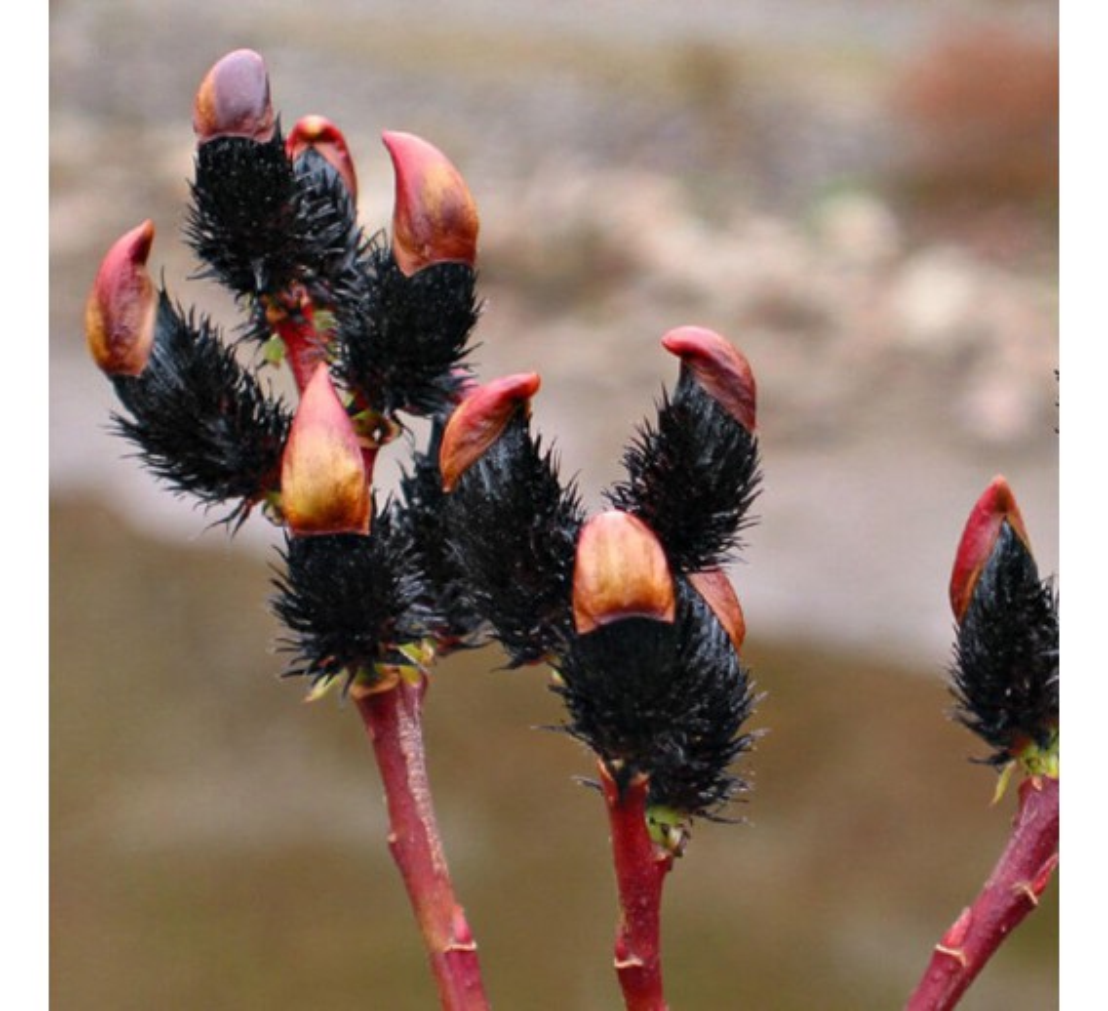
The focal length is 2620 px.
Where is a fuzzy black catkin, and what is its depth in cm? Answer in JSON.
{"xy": [517, 543], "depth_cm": 18.7}
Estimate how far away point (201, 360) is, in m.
0.20
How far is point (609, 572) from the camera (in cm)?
17.9
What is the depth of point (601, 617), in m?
0.18
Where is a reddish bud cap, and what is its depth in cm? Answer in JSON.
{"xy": [324, 465], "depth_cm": 19.0}
